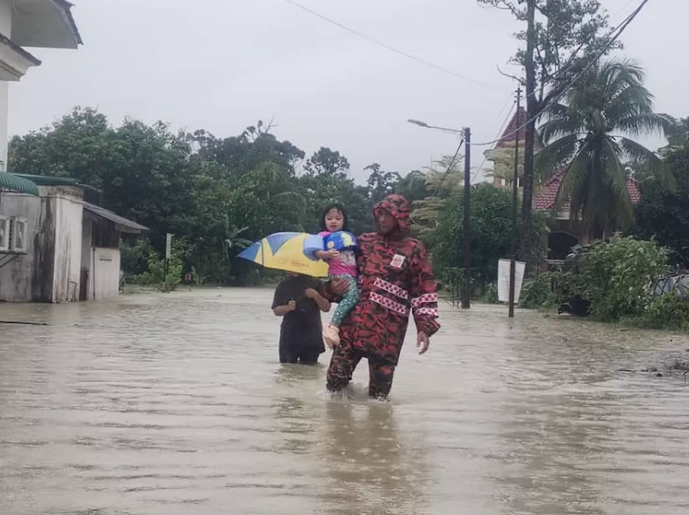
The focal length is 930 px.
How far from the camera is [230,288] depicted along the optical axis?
42.0 metres

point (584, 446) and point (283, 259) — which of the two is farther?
point (283, 259)

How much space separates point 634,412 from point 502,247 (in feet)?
92.2

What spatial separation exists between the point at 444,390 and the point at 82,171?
112 feet

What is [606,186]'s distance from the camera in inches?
1314

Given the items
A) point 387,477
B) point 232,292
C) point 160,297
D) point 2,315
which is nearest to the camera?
point 387,477

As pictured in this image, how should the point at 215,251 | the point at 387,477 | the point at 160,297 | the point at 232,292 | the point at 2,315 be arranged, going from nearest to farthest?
1. the point at 387,477
2. the point at 2,315
3. the point at 160,297
4. the point at 232,292
5. the point at 215,251

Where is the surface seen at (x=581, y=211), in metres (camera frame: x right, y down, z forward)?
(8.86, -1.72, 34.98)

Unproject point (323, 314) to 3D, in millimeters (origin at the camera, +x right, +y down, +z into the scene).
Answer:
(-445, 1204, 19460)

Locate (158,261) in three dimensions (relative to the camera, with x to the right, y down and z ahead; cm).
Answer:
(-760, 18, 3779)

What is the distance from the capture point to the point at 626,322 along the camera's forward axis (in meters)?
20.2

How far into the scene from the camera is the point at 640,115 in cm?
3310

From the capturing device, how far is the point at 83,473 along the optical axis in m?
4.56

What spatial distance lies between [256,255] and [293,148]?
62.0 meters

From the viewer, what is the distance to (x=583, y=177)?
3357cm

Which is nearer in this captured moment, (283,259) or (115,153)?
(283,259)

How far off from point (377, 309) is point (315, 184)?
49871 millimetres

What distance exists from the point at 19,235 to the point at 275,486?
15791 millimetres

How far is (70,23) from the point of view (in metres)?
18.8

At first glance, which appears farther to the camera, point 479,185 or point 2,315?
point 479,185

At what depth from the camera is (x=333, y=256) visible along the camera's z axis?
7.20 m

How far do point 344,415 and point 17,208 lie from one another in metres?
16.9

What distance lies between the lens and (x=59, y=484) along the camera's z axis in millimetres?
4328
